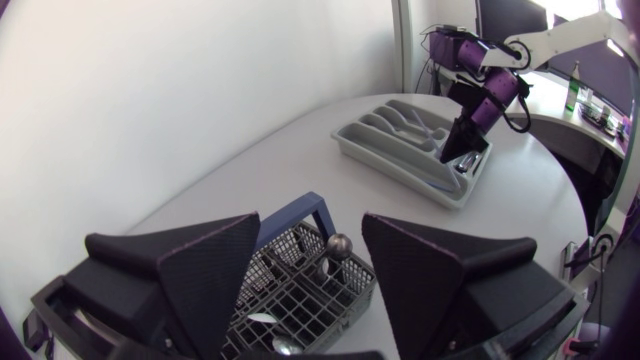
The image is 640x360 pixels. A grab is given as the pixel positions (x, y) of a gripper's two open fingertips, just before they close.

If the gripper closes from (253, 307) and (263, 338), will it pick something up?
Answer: Yes

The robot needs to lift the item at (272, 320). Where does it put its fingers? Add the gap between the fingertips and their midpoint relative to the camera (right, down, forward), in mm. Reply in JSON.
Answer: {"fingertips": [[237, 324], [296, 315]], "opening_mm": 63, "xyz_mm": [-44, 157, 183]}

